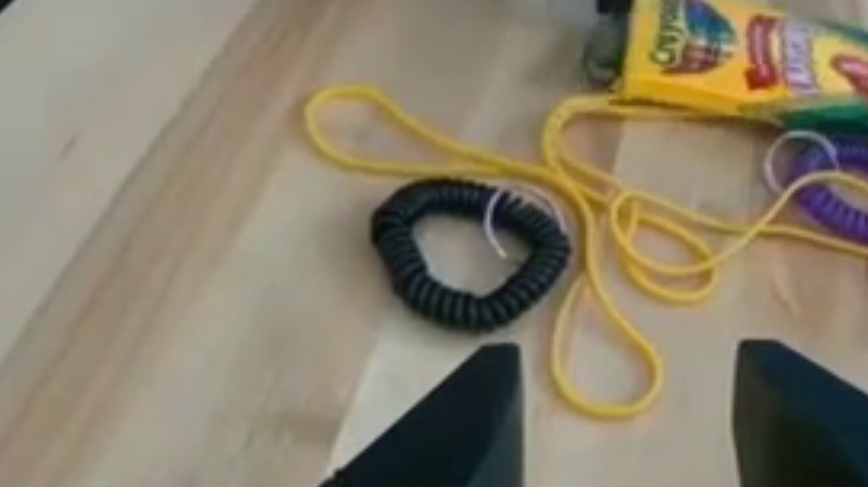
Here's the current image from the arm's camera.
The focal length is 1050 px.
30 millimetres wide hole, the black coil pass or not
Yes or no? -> No
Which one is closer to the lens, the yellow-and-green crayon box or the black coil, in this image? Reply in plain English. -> Should be the black coil.
